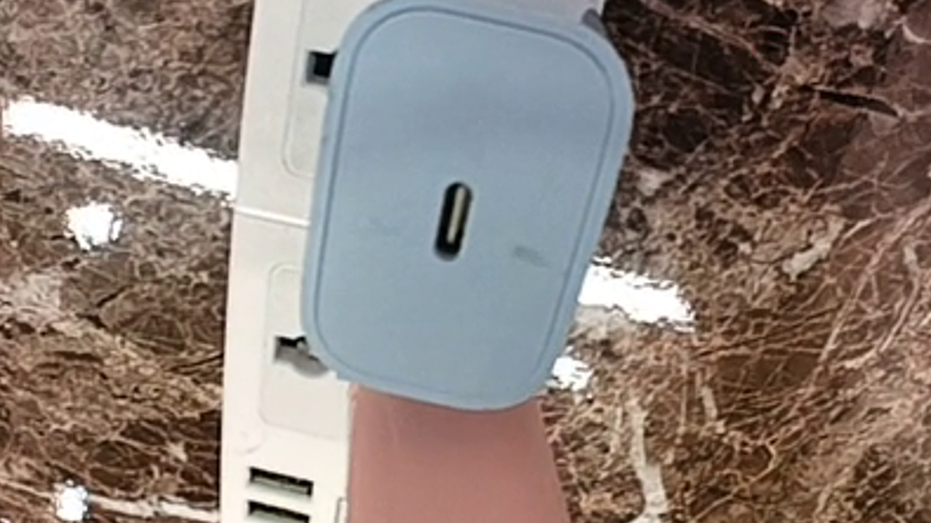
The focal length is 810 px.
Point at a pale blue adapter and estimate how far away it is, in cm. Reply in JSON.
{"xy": [479, 109], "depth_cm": 7.1}
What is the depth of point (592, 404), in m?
0.17
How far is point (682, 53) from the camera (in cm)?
13.9
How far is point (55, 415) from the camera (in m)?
0.18
